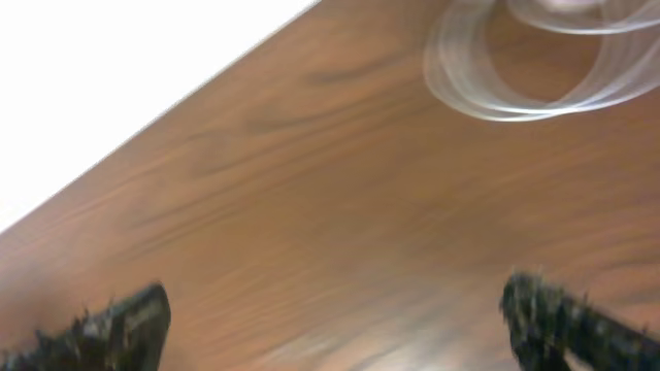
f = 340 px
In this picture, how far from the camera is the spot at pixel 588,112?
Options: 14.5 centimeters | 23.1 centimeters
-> 23.1 centimeters
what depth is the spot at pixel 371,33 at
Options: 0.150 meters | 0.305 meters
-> 0.305 meters
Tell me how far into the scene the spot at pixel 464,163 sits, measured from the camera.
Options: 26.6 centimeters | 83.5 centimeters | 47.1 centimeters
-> 26.6 centimeters
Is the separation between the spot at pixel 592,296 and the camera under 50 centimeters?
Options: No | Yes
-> Yes
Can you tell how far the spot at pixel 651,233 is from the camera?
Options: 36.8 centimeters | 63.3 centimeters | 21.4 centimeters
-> 21.4 centimeters
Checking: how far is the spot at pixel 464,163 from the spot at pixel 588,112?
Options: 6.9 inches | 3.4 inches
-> 3.4 inches
